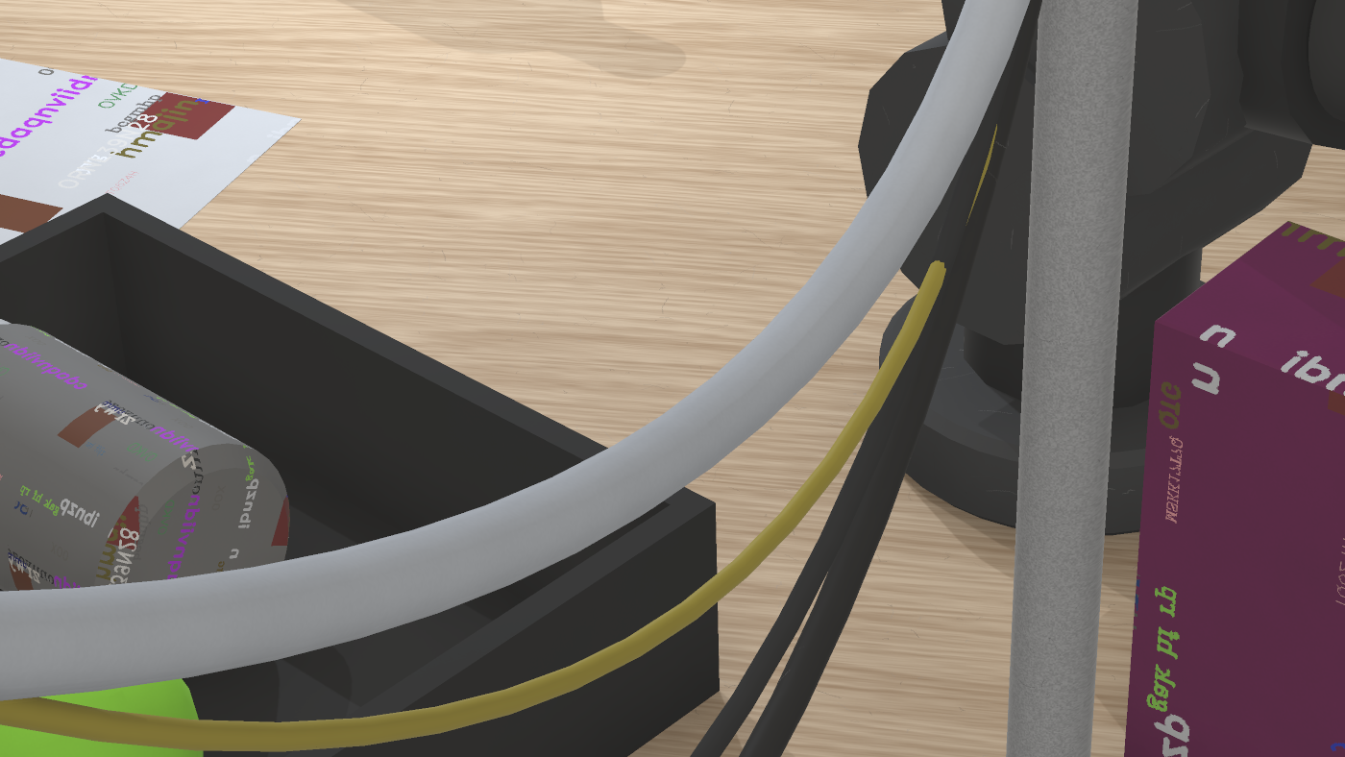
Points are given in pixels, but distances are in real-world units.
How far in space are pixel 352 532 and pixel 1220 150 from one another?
0.325m

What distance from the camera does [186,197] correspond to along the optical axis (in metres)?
1.290

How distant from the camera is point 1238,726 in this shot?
36.58 inches

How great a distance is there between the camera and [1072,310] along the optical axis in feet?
2.402

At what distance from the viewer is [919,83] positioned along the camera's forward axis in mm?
1030

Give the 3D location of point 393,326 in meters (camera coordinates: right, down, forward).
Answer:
(-0.108, -0.020, 1.203)

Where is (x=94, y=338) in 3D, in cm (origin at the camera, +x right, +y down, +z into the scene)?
(-21.3, -1.5, 115.2)

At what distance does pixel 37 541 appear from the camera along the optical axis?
3.249 ft

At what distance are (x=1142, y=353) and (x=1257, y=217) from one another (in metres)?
0.206

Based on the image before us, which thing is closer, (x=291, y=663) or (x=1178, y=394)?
(x=1178, y=394)

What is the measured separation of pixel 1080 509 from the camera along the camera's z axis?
764mm

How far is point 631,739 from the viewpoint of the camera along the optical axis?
984 millimetres

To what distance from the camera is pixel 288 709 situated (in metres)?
1.005

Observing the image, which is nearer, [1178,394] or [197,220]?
[1178,394]

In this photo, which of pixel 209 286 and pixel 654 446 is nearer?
pixel 654 446

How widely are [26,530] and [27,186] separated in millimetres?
339

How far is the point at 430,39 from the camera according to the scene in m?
1.405

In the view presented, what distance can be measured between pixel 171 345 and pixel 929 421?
0.917ft

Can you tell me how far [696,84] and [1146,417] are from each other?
0.355 m

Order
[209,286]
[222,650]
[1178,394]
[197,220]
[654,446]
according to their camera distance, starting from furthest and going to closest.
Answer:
[197,220] > [209,286] > [1178,394] > [654,446] > [222,650]

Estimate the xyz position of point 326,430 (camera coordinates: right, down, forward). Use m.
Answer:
(-0.121, 0.018, 1.091)

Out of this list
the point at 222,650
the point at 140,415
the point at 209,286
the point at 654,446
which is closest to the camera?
the point at 222,650

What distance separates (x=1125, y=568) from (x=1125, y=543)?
1.4 cm
